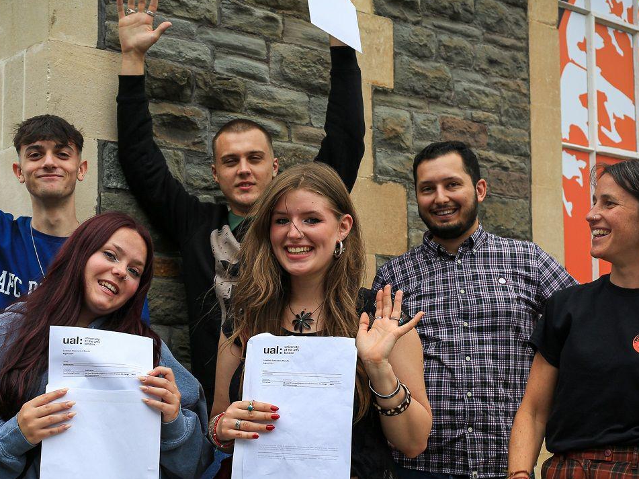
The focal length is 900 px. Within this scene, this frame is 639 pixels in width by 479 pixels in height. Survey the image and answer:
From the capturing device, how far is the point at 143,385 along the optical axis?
2.18 m

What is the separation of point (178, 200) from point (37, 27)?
903 millimetres

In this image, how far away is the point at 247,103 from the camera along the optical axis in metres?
4.09

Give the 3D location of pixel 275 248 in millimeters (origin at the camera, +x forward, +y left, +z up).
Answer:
(2505, 122, -24)

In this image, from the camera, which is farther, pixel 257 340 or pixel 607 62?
pixel 607 62

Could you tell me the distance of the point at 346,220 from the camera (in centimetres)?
254

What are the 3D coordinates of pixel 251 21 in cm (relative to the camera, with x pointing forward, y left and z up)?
(415, 31, 101)

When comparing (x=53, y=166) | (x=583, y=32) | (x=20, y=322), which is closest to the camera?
(x=20, y=322)

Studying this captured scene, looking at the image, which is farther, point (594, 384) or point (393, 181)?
point (393, 181)

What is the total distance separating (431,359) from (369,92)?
5.71ft

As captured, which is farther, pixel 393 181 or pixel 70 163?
pixel 393 181

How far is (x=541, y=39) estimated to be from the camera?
5.44 m

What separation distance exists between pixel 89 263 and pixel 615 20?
4822mm

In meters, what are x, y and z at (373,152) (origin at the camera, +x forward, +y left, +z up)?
(4.57, -0.27, 0.44)

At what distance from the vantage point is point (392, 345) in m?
2.28

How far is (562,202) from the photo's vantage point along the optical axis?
5452 mm

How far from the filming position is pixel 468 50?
5.04 metres

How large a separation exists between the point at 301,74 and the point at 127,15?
40.2 inches

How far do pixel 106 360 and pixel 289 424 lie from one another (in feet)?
1.59

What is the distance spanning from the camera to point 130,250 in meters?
2.36

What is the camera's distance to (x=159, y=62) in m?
3.79

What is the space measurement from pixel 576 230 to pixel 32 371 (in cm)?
422

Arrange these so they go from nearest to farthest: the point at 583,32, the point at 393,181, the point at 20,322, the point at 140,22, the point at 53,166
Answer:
the point at 20,322 < the point at 53,166 < the point at 140,22 < the point at 393,181 < the point at 583,32
